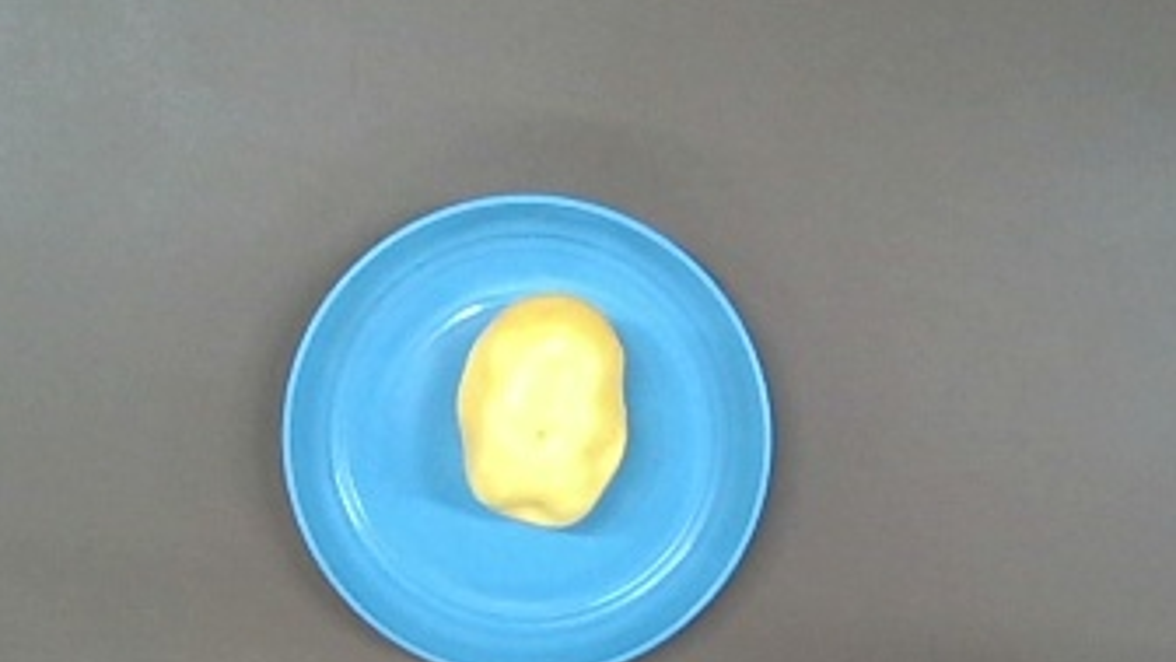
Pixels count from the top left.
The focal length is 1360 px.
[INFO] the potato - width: 6.7 centimeters
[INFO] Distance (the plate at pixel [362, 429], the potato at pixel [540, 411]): 8.8 centimeters
